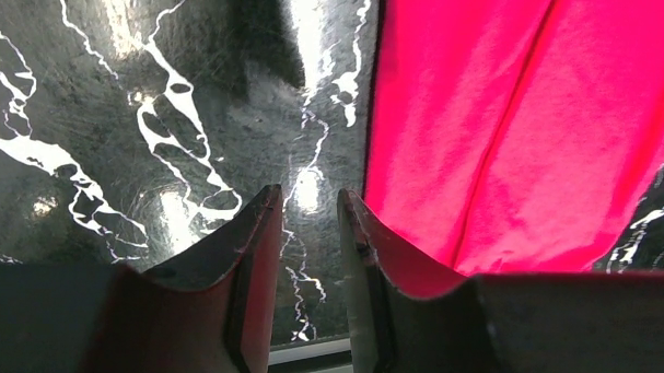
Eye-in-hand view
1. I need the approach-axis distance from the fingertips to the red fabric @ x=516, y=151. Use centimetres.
4.9
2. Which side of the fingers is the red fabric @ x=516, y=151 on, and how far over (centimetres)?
right: 9.9
